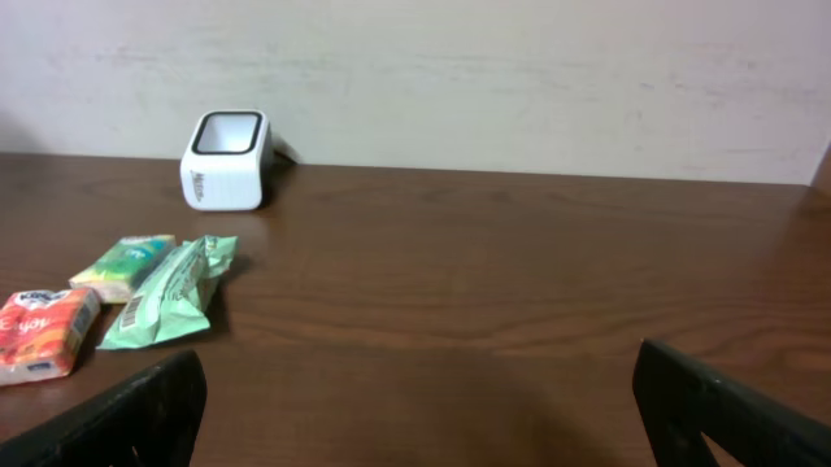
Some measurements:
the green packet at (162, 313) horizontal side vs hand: left
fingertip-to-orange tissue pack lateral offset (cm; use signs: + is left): +26
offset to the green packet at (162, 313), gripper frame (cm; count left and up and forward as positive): [+18, -11, +17]
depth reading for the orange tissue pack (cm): 30
